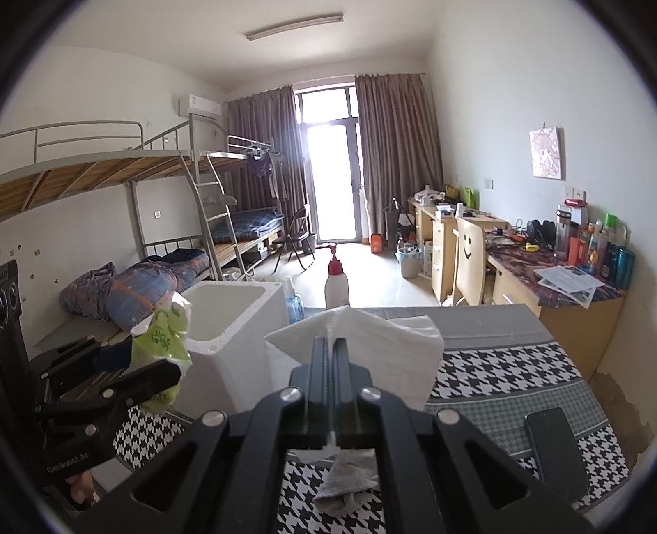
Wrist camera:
Query: Give me the depth of the spot at pixel 142,206.
1. 1.0 m
2. 2.1 m
3. 0.2 m
4. 0.5 m
Result: 2
Query: Need the farther of the spot at pixel 359,233 and the spot at pixel 234,358 from the camera.
1. the spot at pixel 234,358
2. the spot at pixel 359,233
Result: 2
Query: For the log: distance between the spot at pixel 351,180 and the spot at pixel 234,358?
1. 13.3 m
2. 3.8 m
3. 2.1 m
4. 7.1 m
Result: 2
